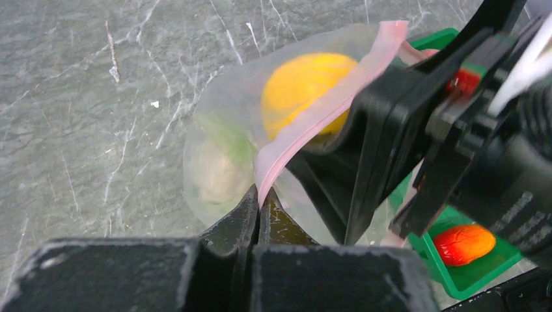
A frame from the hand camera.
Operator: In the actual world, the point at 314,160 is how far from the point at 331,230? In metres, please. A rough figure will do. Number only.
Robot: 0.04
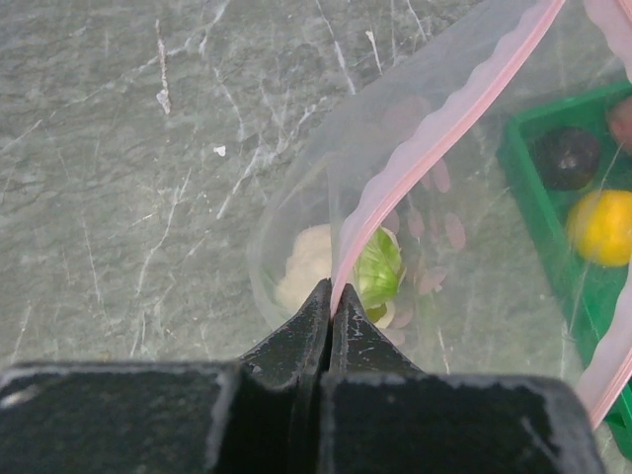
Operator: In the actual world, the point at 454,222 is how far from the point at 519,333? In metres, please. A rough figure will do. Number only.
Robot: 0.13
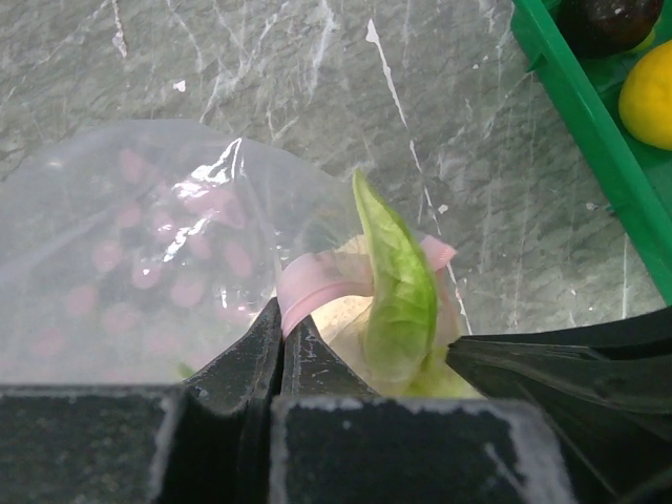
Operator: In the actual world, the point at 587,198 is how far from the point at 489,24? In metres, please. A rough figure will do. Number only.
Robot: 0.16
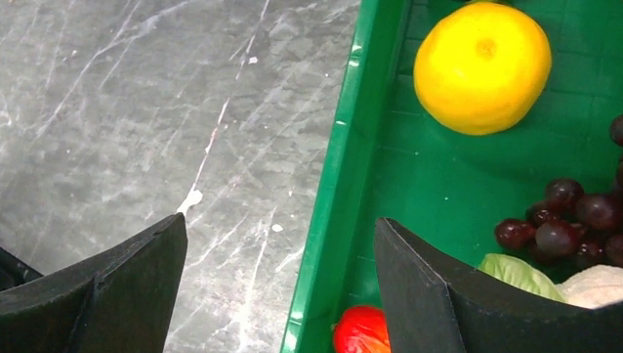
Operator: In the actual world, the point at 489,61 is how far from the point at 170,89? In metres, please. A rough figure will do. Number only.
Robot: 0.27
